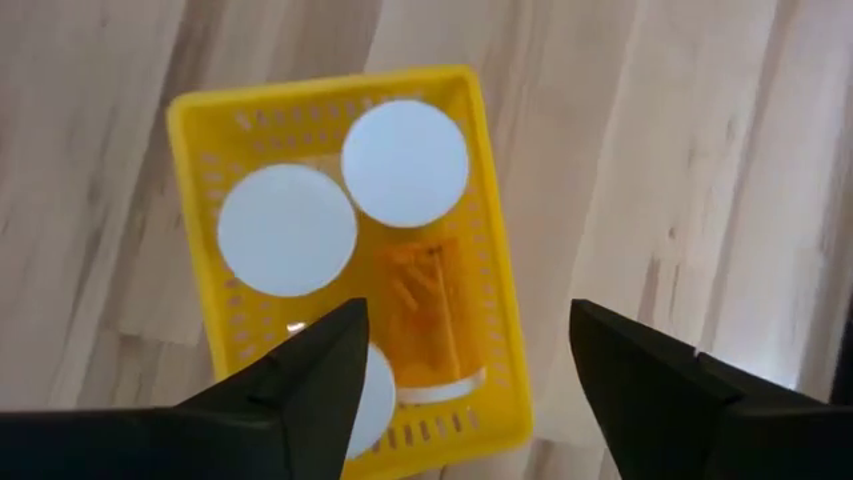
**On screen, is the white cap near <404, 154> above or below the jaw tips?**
Above.

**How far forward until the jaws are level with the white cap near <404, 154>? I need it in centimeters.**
6

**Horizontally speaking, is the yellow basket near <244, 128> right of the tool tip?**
No.

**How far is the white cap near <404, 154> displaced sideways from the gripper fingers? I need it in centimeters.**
left 2

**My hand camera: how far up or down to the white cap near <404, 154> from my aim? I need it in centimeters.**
up 3

